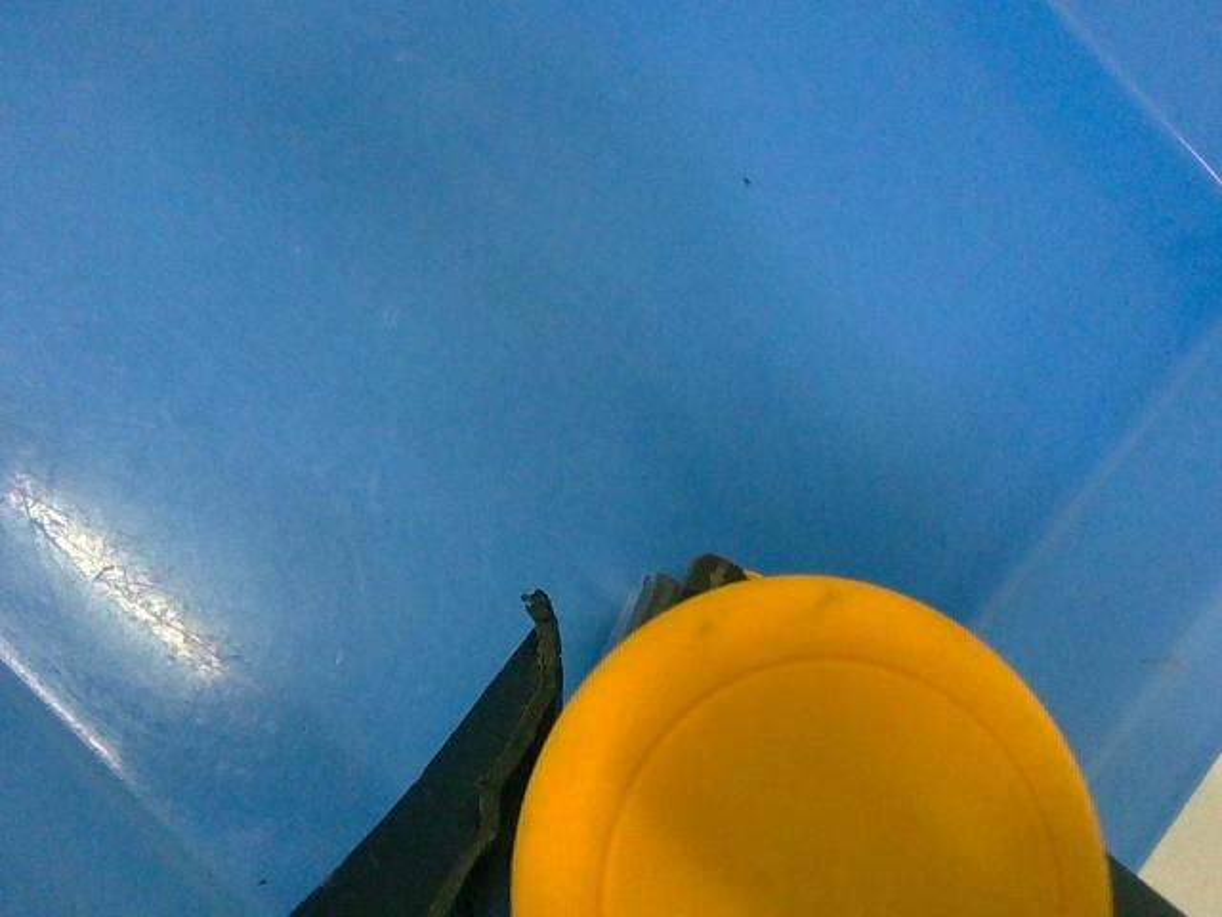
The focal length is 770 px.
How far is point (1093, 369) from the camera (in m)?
0.140
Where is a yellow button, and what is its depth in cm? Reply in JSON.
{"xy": [804, 746], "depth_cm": 6.0}
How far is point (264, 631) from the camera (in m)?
0.105
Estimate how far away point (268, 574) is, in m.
0.106
